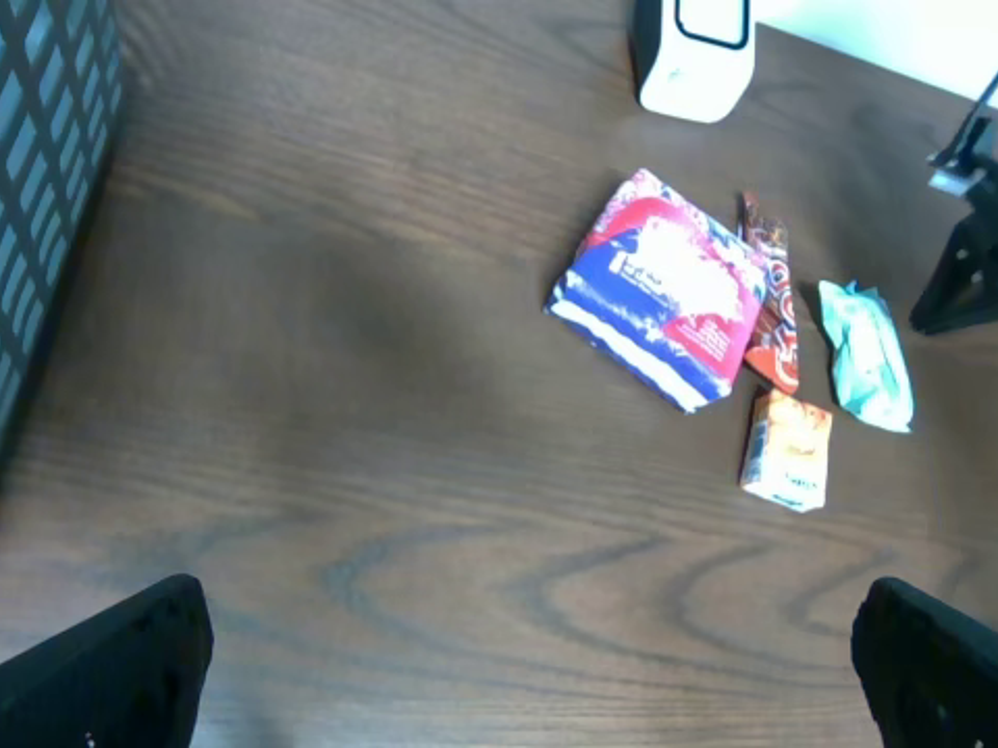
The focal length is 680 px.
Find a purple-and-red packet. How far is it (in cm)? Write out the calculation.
Location: (662, 287)
Edge pixels: (588, 234), (744, 348)
Apparent size = sqrt((744 - 588)**2 + (348 - 234)**2) = 193 px
Real size ~ 13.7 cm
Depth = focal length * real size / apparent size = 680 * 13.7 / 193 = 48.3 cm
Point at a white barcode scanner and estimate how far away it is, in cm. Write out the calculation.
Location: (695, 34)
Edge pixels: (635, 61), (753, 61)
Apparent size = 753 - 635 = 118 px
Real size ~ 9.5 cm
Depth = focal length * real size / apparent size = 680 * 9.5 / 118 = 54.7 cm
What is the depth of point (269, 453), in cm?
37.9
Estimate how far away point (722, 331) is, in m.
0.473
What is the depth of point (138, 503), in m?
0.348
